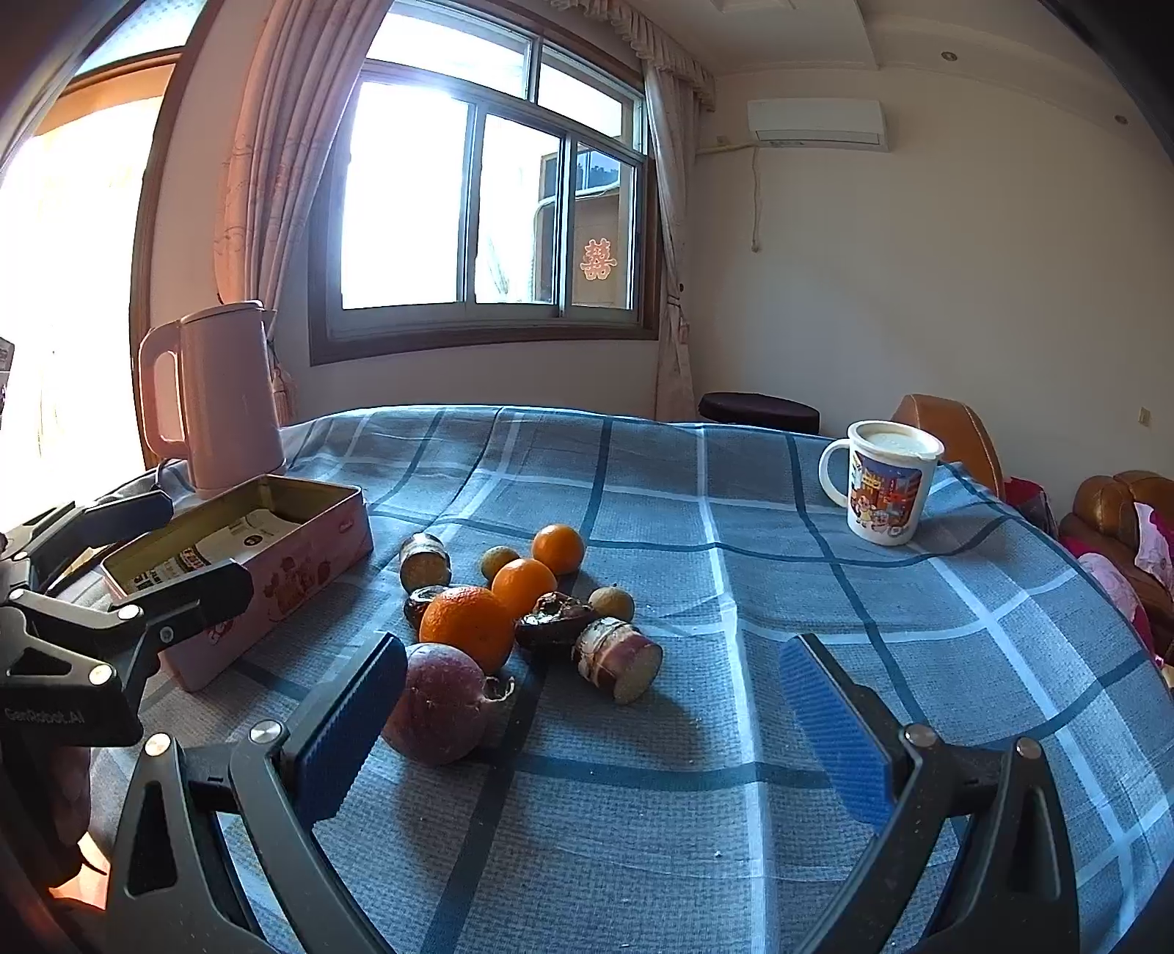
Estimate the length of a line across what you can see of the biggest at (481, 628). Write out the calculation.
Real span ≈ 4.5 cm
Edges: (429, 602), (513, 645)
Apparent span = √((513 − 429)² + (645 − 602)²) = 94 px
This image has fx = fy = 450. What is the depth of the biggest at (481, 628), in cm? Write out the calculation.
Depth = focal length × real span / apparent span = 450 × 4.5 / 94 = 21.5 cm
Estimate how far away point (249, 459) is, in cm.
42.3
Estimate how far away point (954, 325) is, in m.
1.58
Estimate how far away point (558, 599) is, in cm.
22.3
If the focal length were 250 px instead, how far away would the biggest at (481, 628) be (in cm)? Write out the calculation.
Depth = focal length × real span / apparent span = 250 × 4.5 / 94 = 12.0 cm
